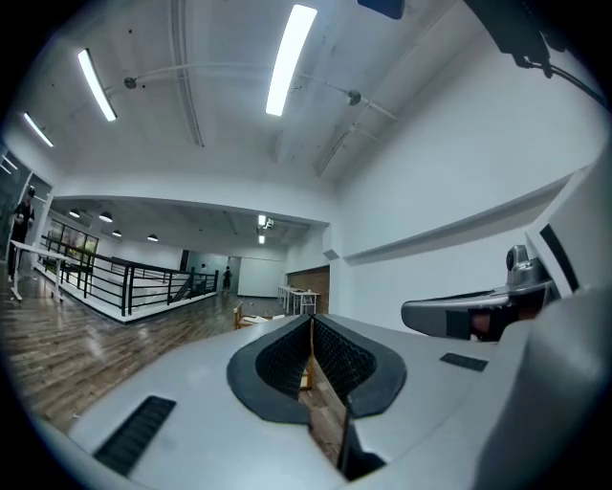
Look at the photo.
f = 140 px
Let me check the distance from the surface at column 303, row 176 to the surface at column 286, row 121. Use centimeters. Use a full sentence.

distance from the surface at column 303, row 176 to the surface at column 286, row 121 is roughly 110.0 centimeters

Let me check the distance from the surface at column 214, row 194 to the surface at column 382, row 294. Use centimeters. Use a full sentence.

distance from the surface at column 214, row 194 to the surface at column 382, row 294 is roughly 291.8 centimeters

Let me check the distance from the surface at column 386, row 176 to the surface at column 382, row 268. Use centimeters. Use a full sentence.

distance from the surface at column 386, row 176 to the surface at column 382, row 268 is roughly 120.9 centimeters

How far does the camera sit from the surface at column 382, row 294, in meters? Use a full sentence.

The surface at column 382, row 294 has a depth from the camera of 1.725 meters.

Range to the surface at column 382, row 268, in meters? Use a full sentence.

The surface at column 382, row 268 sits 1.800 meters from the camera.

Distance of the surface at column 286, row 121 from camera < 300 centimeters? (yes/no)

yes

